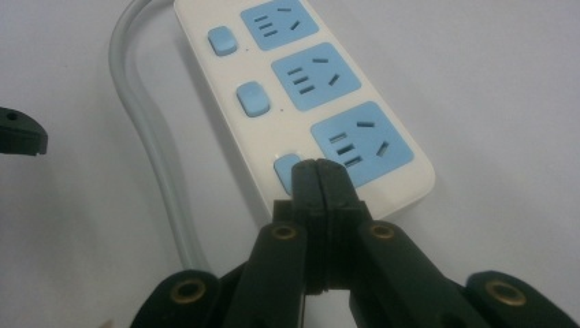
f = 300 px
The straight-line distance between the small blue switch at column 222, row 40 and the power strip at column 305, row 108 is 6 centimetres.
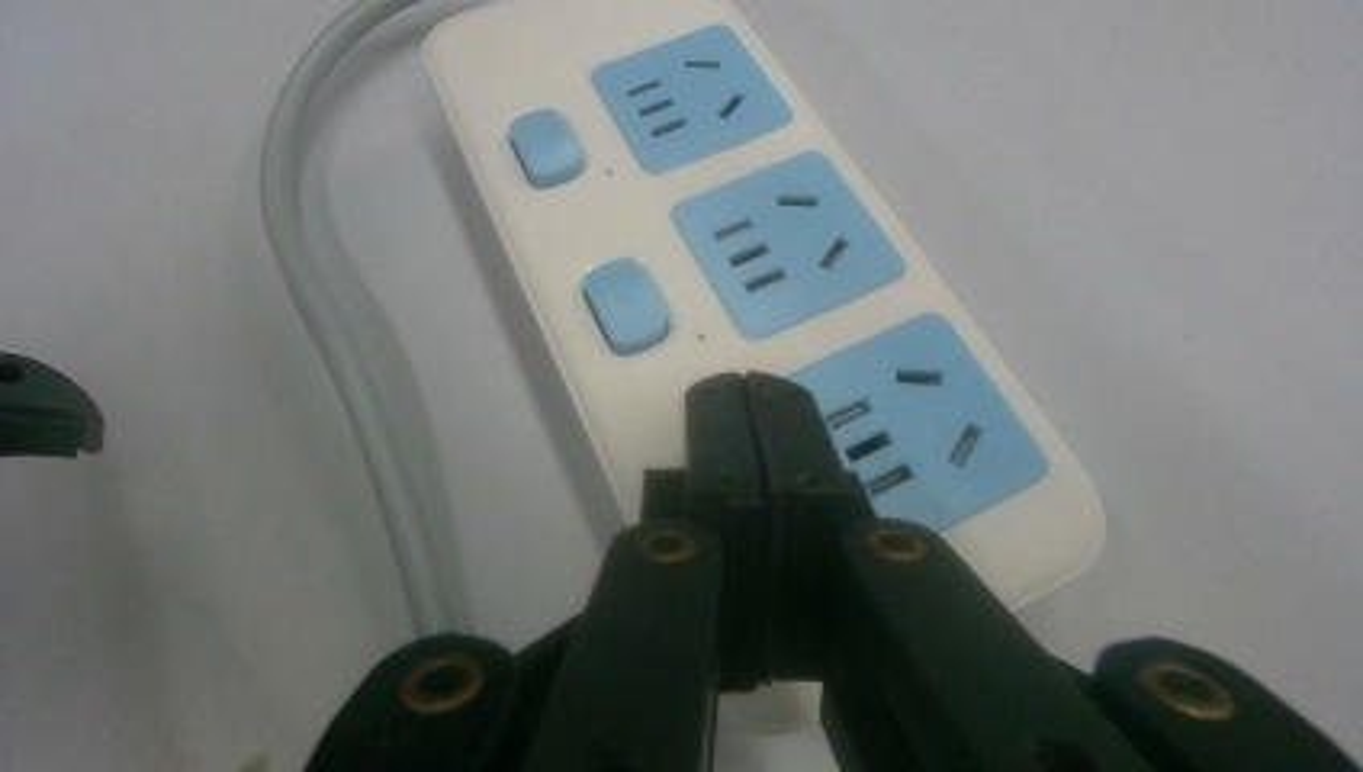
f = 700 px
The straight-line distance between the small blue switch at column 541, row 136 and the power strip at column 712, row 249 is 4 centimetres.
